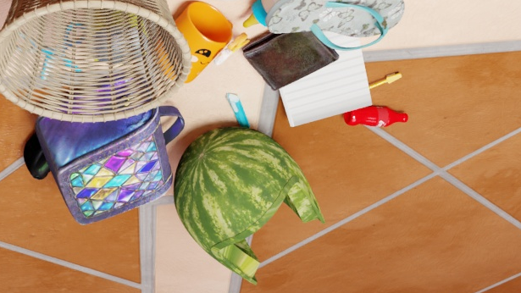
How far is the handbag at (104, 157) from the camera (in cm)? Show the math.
Edges: (26, 164), (170, 165)
Actual size across the line of sight ~ 22.7 cm
Apparent size = sqrt((170 - 26)**2 + (165 - 164)**2) = 144 px
Focal length ~ 780 px
Depth = focal length * actual size / apparent size = 780 * 22.7 / 144 = 123.0 cm
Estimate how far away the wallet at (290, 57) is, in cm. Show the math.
Edges: (242, 48), (338, 56)
Actual size across the line of sight ~ 14.7 cm
Apparent size = sqrt((338 - 242)**2 + (56 - 48)**2) = 96 px
Depth = focal length * actual size / apparent size = 780 * 14.7 / 96 = 119.4 cm
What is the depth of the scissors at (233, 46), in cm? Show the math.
Edges: (212, 62), (248, 35)
Actual size across the line of sight ~ 6.5 cm
Apparent size = sqrt((248 - 212)**2 + (62 - 35)**2) = 45 px
Depth = focal length * actual size / apparent size = 780 * 6.5 / 45 = 112.7 cm
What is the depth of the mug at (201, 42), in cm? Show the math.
Edges: (190, 1), (190, 82)
Actual size across the line of sight ~ 11.8 cm
Apparent size = 82 - 1 = 81 px
Depth = focal length * actual size / apparent size = 780 * 11.8 / 81 = 113.6 cm
